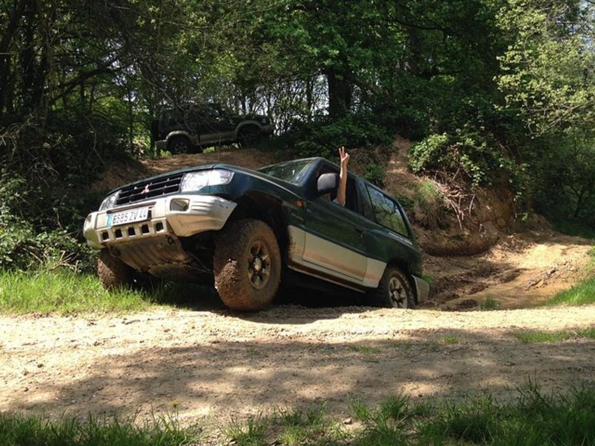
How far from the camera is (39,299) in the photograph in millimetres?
5762

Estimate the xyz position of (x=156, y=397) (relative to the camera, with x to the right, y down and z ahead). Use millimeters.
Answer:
(-790, 982, 3051)

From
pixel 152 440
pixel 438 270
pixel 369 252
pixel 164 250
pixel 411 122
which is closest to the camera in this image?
pixel 152 440

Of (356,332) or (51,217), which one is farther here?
(51,217)

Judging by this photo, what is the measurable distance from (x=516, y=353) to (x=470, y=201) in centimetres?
1295

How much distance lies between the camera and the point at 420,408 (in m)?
2.76

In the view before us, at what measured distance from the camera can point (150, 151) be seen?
17487 mm

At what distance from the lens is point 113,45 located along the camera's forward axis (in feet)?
31.0

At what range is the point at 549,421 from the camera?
2482mm

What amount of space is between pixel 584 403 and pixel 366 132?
14.3 metres

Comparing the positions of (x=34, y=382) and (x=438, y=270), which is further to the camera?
(x=438, y=270)

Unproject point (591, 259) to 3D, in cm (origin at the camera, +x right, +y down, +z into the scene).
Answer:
(777, 96, 1456)

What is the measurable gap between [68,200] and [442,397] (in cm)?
756

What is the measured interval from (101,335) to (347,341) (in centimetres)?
207

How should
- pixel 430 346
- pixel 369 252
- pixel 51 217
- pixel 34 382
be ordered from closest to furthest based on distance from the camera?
pixel 34 382 < pixel 430 346 < pixel 369 252 < pixel 51 217

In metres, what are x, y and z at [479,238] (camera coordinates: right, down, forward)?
(5.31, 0.45, 16.07)

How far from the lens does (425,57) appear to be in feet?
66.5

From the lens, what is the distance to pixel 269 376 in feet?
11.3

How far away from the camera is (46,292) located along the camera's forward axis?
5946mm

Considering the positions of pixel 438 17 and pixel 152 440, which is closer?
pixel 152 440

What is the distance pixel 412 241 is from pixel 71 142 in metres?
6.69

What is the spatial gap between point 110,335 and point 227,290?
107 cm

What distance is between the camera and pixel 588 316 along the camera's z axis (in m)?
6.02
